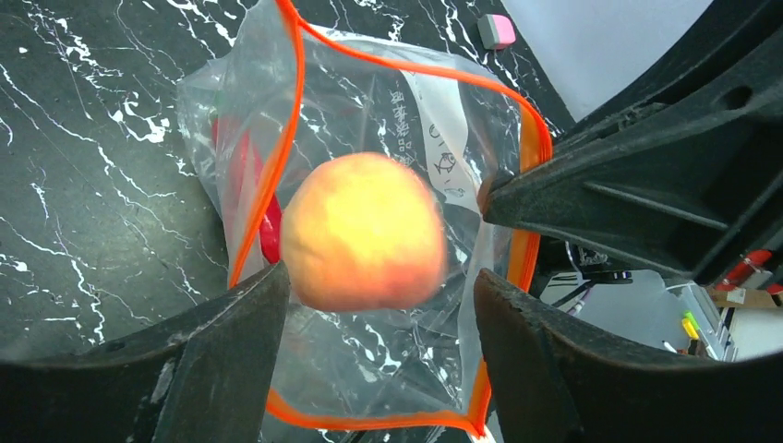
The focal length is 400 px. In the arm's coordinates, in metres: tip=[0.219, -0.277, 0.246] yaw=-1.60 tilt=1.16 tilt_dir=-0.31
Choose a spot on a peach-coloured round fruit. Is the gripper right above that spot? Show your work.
Peach-coloured round fruit: at (363, 240)
Where the gripper would land: (379, 275)
Error right in the picture: about -0.007 m
Error up in the picture: about 0.013 m
Picture right, in the arm's axes = (cos(yaw), sin(yaw)) = (cos(-1.60), sin(-1.60)) = (-0.029, -1.000)
Picture up, in the arm's axes = (-sin(yaw), cos(yaw)) = (1.000, -0.029)
Move = error right * picture right + error up * picture up = -0.007 * (-0.029, -1.000) + 0.013 * (1.000, -0.029) = (0.013, 0.007) m
New position = tip + move = (0.219, -0.277) + (0.013, 0.007) = (0.232, -0.270) m
Distance to move = sqrt(0.013^2 + 0.007^2) = 0.015 m
Lined up (within 0.02 m)? 0.015 < 0.02, so yes
